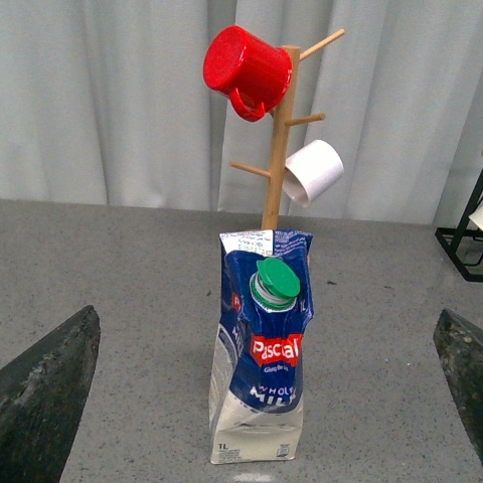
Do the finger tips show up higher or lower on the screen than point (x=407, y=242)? The finger tips are lower in the image.
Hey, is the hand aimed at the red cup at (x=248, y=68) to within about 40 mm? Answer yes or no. yes
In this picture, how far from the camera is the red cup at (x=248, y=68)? Its depth is about 401 mm.
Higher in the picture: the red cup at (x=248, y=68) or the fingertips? The red cup at (x=248, y=68) is higher in the picture.
